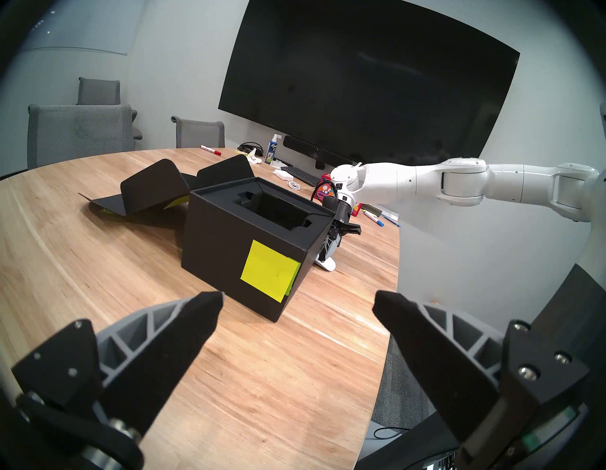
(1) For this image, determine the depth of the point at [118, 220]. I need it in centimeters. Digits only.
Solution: 46.3
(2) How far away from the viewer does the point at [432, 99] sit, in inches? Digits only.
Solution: 43.9
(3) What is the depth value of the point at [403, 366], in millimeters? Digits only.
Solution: 1396
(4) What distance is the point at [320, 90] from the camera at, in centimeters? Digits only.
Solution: 130.6
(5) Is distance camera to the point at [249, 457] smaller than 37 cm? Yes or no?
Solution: yes
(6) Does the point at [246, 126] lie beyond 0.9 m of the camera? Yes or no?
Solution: yes
